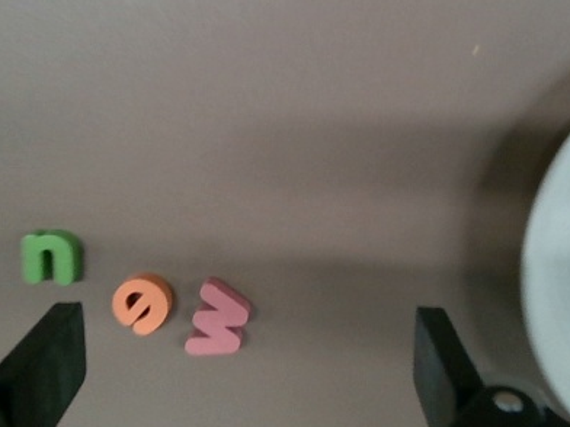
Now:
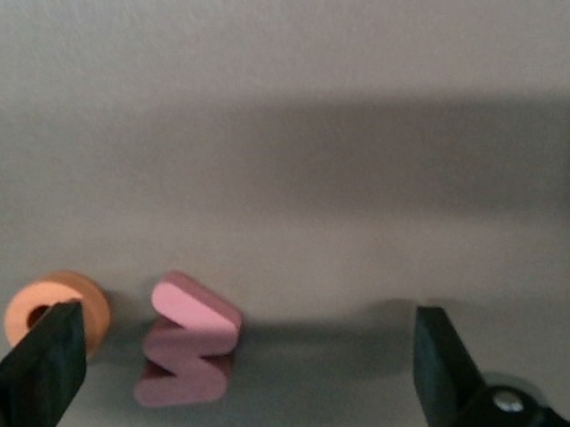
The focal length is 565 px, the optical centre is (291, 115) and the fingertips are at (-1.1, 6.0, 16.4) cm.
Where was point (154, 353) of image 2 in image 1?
[198, 323]
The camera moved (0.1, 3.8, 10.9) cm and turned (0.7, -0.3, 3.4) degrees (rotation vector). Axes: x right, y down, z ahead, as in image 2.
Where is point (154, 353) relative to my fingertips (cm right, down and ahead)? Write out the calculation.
Match in image 1: (198, 323)
Lens distortion: small
Without the rotation = (198, 323) rotated by (-0.7, 0.3, -3.4) degrees = (213, 336)
Parallax in x = 213 - 154 = 59 px
Pixels from centre = 213 - 291 = -78 px
Depth = (focal length × move right - pixels from centre × move ahead) / parallax = (565 × 0.1 - (-78) × 10.9) / 59 = (56.5 - (-850.2)) / 59 = 906.7 / 59 = 15.4 cm
Right of the camera = (x - centre x) × depth / focal length = (154 - 291) × 15.4 / 565 = -3.7 cm
Down from the camera = (y - centre y) × depth / focal length = (353 - 115) × 15.4 / 565 = 6.5 cm
From the fingertips = (right, down, depth) - fingertips = (-3.7, 6.5, 15.4) - (-1.1, 6.0, 16.4) = (-2.6, 0.5, -1.0) cm
Would the fingertips close on that exact spot? maybe
